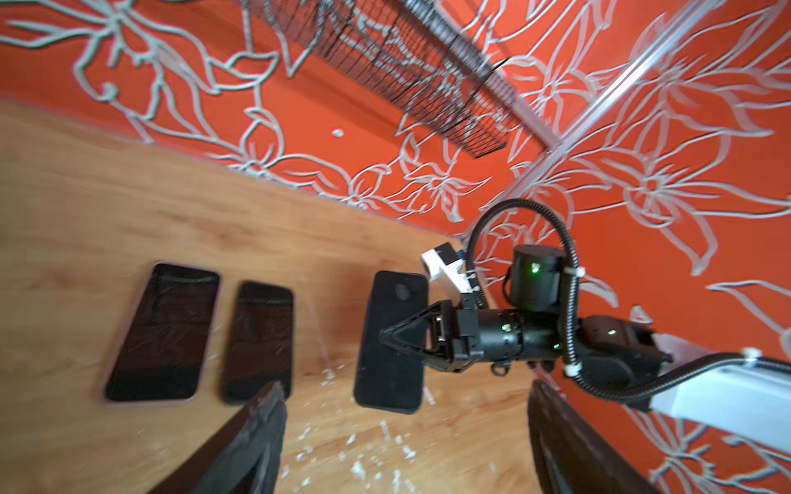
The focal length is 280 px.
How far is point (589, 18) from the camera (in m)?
0.570
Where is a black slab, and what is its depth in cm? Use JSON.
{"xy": [387, 385], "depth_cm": 29.7}
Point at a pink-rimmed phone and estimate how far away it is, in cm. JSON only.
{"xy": [165, 334], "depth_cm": 28.9}
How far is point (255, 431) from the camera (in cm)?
7.8
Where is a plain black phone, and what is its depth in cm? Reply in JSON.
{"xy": [260, 338], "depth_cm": 34.5}
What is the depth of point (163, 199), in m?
0.394
